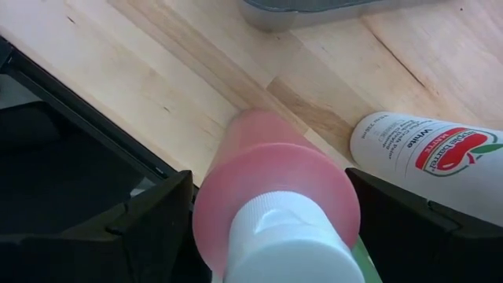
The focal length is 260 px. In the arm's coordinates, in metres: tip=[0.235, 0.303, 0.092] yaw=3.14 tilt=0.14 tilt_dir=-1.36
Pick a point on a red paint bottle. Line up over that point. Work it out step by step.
Red paint bottle: pixel (271, 212)
Spot straight below the gripper: (268, 136)
Offset right in the image ~ -0.004 m
Offset up in the image ~ 0.014 m, after correcting for the viewing angle (in raw pixels, the point is below the landing spot)
Image right, in the arm's axes = (cos(yaw), sin(yaw)) = (cos(3.14), sin(3.14)) = (-1.000, 0.002)
Image up, in the arm's axes = (-sin(yaw), cos(yaw)) = (-0.002, -1.000)
Move = offset right * image right + offset up * image up = -0.004 * (-1.000, 0.002) + 0.014 * (-0.002, -1.000) = (0.004, -0.014) m
Goal = tip + move = (0.235, 0.303) + (0.004, -0.014) = (0.239, 0.289) m
Distance to move = sqrt(0.004**2 + (-0.014)**2) = 0.015 m
Lined up to begin with (within 0.02 m)? 0.015 < 0.02, so yes
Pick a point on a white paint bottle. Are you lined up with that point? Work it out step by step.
White paint bottle: pixel (428, 161)
Spot straight below the gripper: (268, 136)
Offset right in the image ~ 0.073 m
Offset up in the image ~ 0.007 m, after correcting for the viewing angle (in raw pixels, the point is below the landing spot)
Image right, in the arm's axes = (cos(yaw), sin(yaw)) = (cos(3.14), sin(3.14)) = (-1.000, 0.002)
Image up, in the arm's axes = (-sin(yaw), cos(yaw)) = (-0.002, -1.000)
Move = offset right * image right + offset up * image up = 0.073 * (-1.000, 0.002) + 0.007 * (-0.002, -1.000) = (-0.073, -0.007) m
Goal = tip + move = (0.235, 0.303) + (-0.073, -0.007) = (0.162, 0.296) m
Distance to move = sqrt((-0.073)**2 + (-0.007)**2) = 0.073 m
Lined up (within 0.02 m)? 0.073 >= 0.02, so no
